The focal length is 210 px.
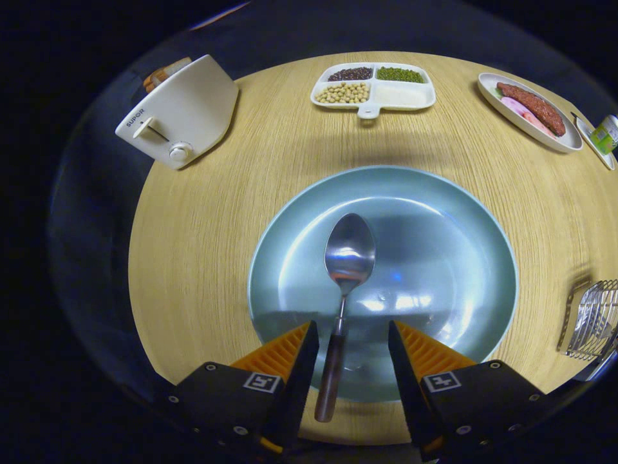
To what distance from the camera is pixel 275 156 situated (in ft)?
0.748

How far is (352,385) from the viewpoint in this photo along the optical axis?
0.126m

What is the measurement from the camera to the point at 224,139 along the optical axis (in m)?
0.274

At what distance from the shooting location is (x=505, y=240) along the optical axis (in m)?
0.101

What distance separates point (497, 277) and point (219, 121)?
0.371 m

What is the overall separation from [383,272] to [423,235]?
4.6 centimetres

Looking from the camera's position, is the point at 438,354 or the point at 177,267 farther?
the point at 177,267

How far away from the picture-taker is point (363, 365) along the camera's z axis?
0.133 meters

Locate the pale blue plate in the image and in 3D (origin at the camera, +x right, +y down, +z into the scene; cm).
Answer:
(451, 257), at (10.8, 2.2, 13.3)

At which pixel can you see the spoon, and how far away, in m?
(347,270), 0.150 m

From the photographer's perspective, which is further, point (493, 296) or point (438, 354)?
point (493, 296)

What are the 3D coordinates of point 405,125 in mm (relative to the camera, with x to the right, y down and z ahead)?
(99, -139, 189)

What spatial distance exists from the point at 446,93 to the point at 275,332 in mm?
383

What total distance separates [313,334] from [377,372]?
0.070 meters

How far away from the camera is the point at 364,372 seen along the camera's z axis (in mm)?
131

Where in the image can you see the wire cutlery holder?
[600, 318]

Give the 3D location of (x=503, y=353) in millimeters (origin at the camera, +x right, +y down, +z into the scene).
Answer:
(171, 132, 98)

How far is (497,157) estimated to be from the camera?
5.63 inches

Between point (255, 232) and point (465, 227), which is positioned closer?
point (465, 227)

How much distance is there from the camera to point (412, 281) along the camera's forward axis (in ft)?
0.464
